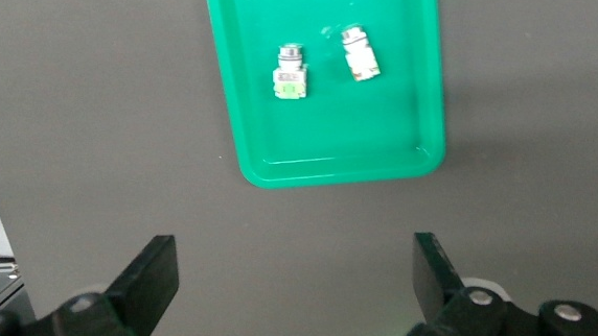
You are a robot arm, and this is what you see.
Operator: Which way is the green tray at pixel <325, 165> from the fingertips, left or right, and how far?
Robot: Right by 1.4 cm
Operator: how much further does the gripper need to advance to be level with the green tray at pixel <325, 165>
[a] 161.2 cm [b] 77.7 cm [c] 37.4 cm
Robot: [c] 37.4 cm
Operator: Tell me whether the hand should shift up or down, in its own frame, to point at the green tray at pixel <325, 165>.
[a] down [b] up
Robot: [a] down
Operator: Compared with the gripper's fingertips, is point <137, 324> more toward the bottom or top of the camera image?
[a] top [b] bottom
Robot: [b] bottom
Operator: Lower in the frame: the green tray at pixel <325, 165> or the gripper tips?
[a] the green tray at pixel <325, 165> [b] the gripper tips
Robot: [b] the gripper tips
